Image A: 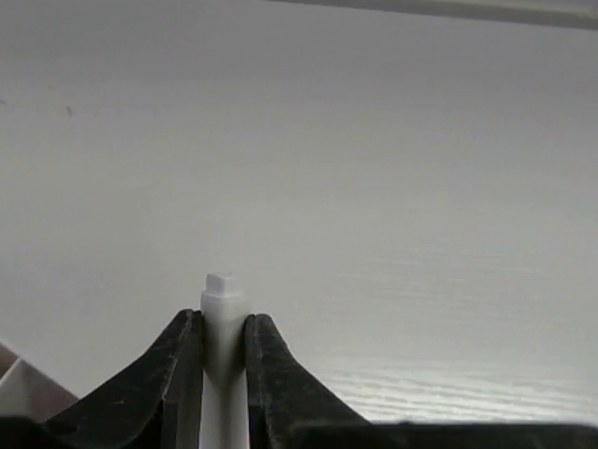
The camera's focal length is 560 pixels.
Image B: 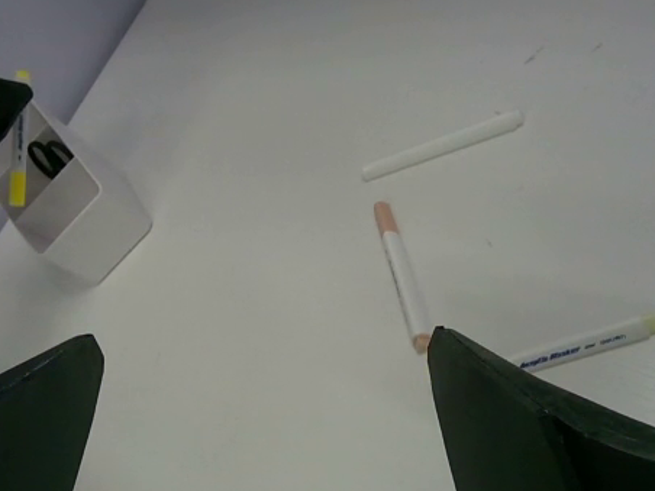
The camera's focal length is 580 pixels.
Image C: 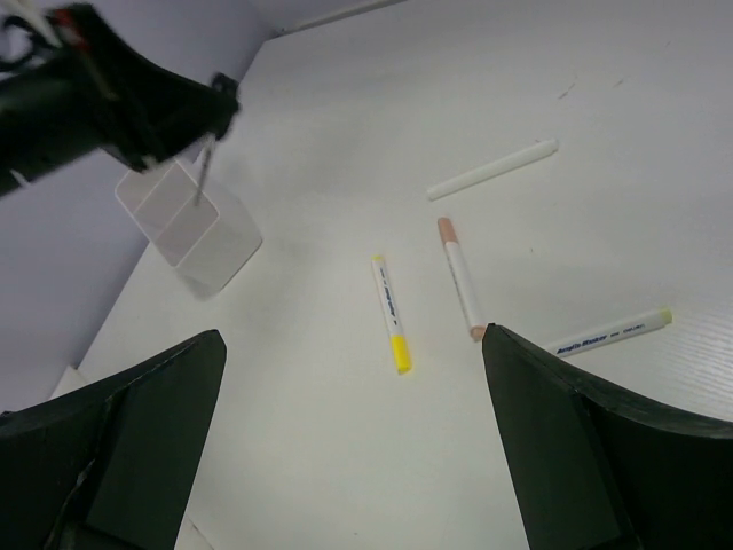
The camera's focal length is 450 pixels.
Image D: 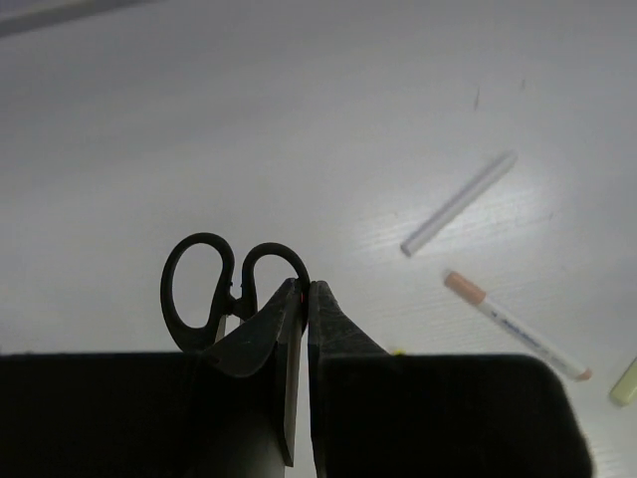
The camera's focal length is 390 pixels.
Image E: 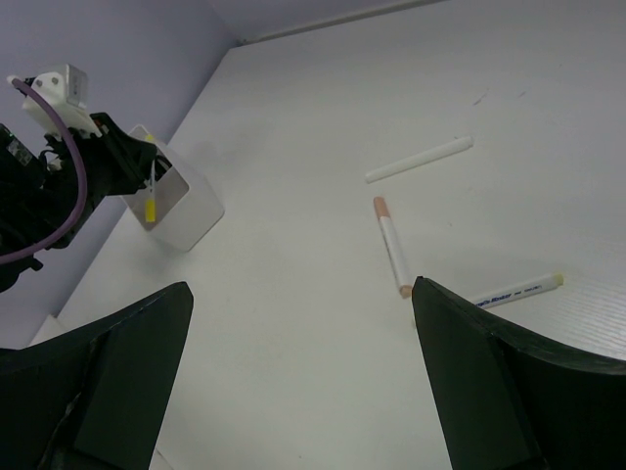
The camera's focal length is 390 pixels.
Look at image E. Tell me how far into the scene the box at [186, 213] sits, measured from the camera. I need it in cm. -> Approximately 55.0 cm.
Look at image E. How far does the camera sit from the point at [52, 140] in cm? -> Maybe 41.6 cm.
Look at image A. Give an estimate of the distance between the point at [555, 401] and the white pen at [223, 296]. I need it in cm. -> I get 26.3 cm.
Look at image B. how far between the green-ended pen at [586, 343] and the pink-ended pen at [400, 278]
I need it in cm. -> It comes to 12.0 cm.
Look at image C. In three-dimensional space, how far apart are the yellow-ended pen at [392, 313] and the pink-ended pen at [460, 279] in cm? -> Best guess: 7.0 cm.
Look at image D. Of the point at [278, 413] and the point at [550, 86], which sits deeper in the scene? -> The point at [550, 86] is more distant.
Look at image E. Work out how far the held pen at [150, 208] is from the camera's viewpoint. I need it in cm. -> Around 52.6 cm.
